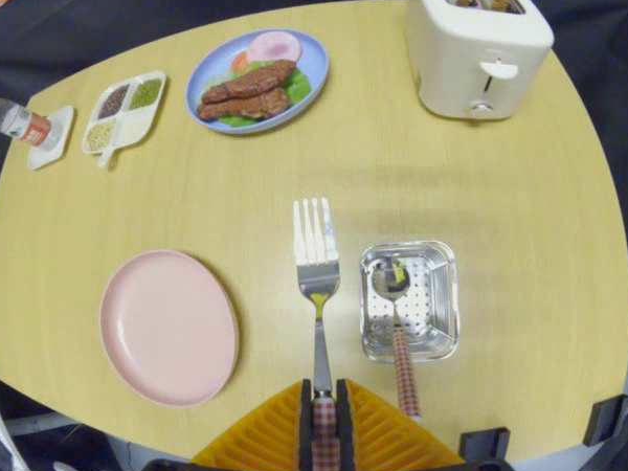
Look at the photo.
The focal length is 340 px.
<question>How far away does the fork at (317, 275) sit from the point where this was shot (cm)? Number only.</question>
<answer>16.1</answer>
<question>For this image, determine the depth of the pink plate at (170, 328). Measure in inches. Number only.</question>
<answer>14.5</answer>
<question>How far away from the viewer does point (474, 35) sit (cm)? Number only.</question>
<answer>21.4</answer>
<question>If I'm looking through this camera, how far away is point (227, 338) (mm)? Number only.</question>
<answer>349</answer>
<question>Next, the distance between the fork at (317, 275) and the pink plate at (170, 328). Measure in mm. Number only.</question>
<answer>293</answer>
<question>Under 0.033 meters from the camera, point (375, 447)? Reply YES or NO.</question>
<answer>NO.</answer>
